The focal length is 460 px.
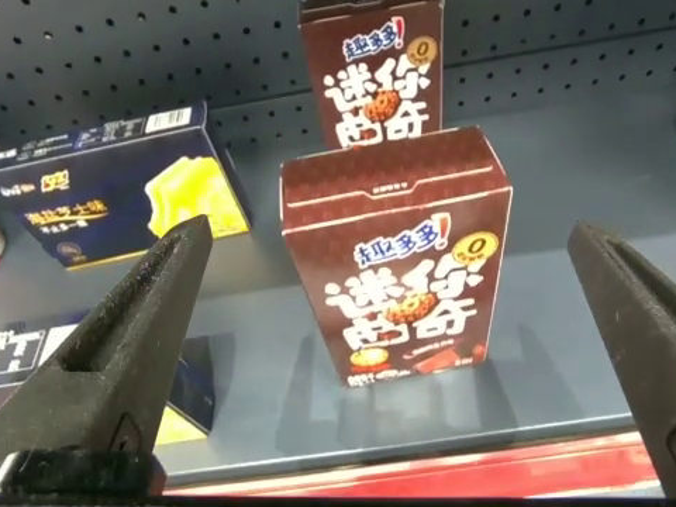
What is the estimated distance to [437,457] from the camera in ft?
0.85

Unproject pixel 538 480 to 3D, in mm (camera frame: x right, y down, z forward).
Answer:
(113, 128, 257)

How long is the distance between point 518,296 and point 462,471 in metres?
0.12

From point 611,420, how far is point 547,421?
0.116ft

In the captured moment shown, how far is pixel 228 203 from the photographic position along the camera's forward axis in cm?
35.9

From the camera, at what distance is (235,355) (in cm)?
31.8

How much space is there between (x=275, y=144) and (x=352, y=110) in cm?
13.0

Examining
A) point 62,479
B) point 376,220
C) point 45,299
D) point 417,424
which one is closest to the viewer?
point 62,479

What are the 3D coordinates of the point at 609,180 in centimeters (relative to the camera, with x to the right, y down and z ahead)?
(21.7, -5.8, 36.7)

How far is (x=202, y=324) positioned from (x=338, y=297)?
0.544ft

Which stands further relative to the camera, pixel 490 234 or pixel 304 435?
pixel 304 435

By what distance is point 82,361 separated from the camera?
0.261ft

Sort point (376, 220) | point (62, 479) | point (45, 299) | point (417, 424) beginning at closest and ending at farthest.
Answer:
1. point (62, 479)
2. point (376, 220)
3. point (417, 424)
4. point (45, 299)

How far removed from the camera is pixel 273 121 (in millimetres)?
427

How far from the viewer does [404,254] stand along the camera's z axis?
0.625ft

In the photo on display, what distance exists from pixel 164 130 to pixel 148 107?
4.67 inches

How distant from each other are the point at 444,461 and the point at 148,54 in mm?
360

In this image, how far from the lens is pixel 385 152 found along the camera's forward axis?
0.632 feet

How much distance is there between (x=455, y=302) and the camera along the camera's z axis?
0.23 metres

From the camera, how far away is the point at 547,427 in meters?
0.26

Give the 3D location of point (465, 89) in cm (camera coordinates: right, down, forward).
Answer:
(11.5, -14.7, 41.8)

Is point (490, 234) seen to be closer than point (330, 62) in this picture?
Yes

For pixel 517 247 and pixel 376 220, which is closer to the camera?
pixel 376 220
